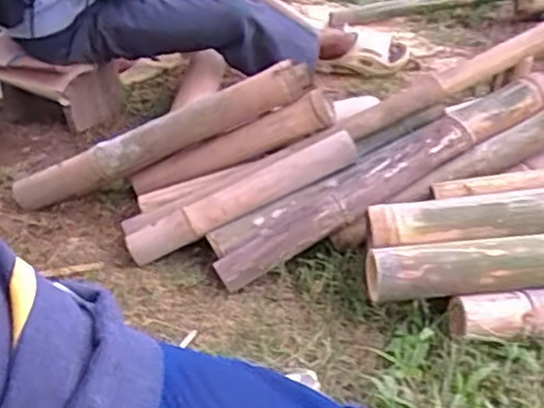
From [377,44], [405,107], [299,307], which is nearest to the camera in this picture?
[299,307]

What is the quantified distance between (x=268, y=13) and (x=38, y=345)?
150.3 centimetres

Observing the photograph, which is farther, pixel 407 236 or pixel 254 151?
pixel 254 151

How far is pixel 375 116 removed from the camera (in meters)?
1.166

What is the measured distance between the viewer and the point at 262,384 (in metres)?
0.317

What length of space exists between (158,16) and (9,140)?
494 millimetres

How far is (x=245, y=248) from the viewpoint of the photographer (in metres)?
1.045

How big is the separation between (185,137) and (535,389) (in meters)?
0.691

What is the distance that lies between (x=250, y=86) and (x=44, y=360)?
1.011 meters

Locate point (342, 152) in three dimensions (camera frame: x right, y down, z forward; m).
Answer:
(0.114, -0.085, 1.094)

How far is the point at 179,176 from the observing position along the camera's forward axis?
122.8cm

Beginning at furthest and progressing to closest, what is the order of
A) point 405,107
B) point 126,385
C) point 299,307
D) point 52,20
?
point 52,20 → point 405,107 → point 299,307 → point 126,385

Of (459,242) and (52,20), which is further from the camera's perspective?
(52,20)

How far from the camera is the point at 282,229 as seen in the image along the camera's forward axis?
1.044 meters

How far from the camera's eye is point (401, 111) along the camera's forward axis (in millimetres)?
1151

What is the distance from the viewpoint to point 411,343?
35.59 inches

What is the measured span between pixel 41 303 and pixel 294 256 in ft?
2.766

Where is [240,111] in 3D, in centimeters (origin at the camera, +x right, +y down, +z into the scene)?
(-5.8, -17.0, 121.1)

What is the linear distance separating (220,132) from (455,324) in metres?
0.524

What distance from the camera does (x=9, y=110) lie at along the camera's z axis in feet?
5.335

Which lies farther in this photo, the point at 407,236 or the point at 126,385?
the point at 407,236

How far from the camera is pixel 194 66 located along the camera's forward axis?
62.46 inches

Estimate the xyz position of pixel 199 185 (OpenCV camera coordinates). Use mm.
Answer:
(-128, -33, 1178)
